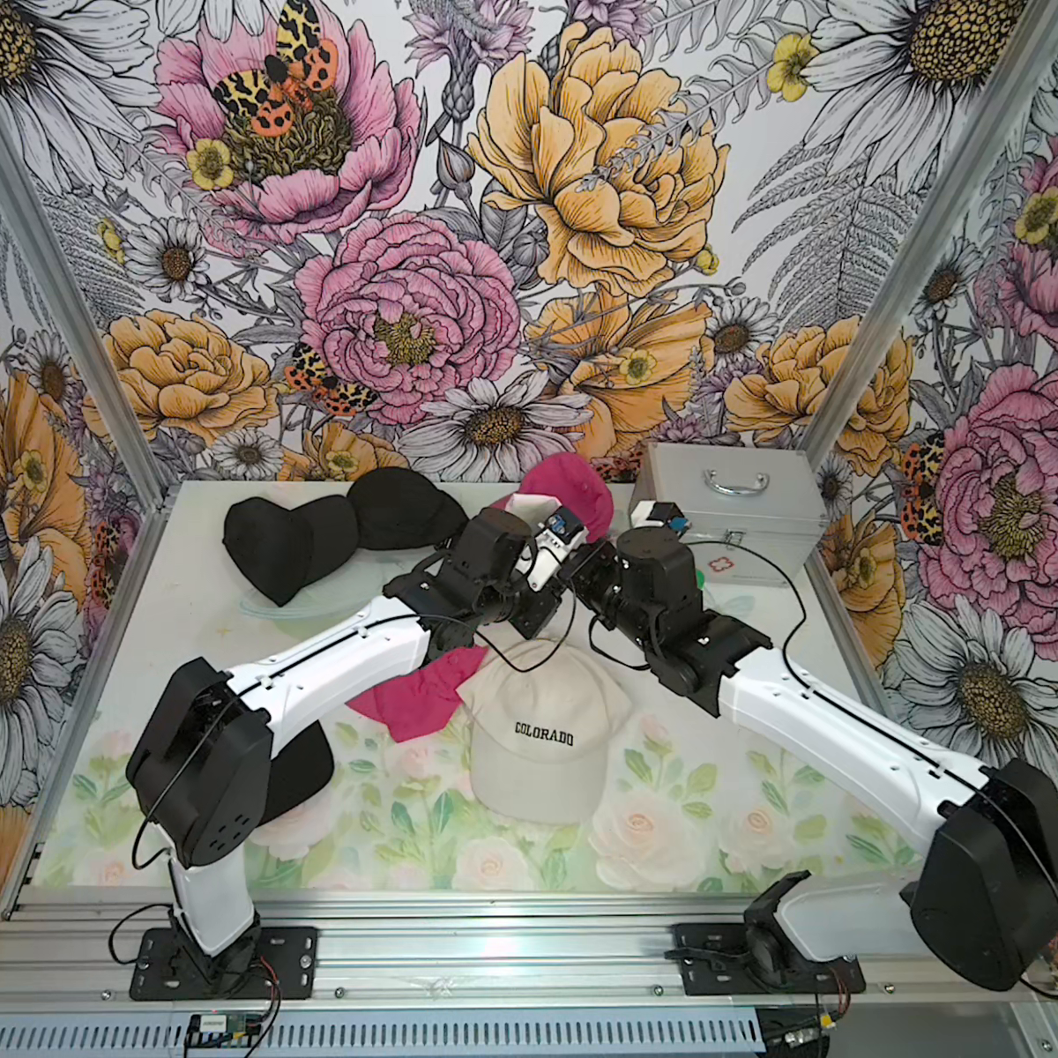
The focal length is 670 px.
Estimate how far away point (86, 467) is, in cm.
105.5
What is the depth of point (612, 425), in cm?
117.4
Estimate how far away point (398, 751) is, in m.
0.919
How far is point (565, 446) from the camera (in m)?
1.217
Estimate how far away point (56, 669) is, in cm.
97.2
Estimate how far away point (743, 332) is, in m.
1.036
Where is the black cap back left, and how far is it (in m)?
(248, 527), 1.123 m
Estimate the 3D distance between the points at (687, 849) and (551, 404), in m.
0.698
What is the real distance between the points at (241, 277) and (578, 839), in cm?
89.8
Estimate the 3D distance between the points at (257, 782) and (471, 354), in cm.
77.3
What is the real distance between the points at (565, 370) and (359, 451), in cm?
39.3
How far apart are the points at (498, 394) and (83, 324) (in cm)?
64.4
